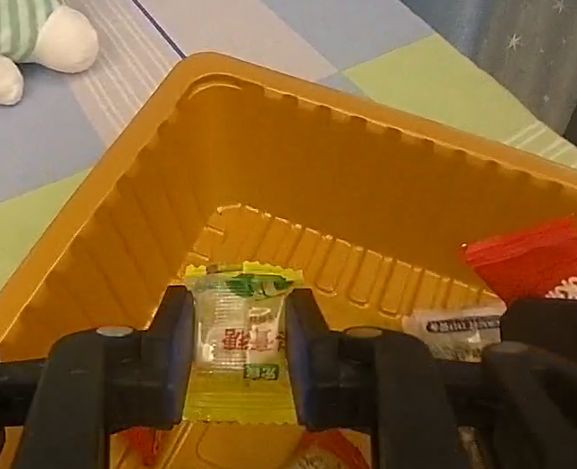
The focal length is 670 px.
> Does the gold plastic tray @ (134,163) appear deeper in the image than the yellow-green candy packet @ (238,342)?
yep
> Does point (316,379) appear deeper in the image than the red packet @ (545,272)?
nope
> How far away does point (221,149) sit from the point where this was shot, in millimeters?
The depth is 305 mm.
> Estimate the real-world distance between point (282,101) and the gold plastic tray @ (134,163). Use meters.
~0.071 m
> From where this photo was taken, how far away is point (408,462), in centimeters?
Estimated at 7.1 cm.
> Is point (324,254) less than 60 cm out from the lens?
yep
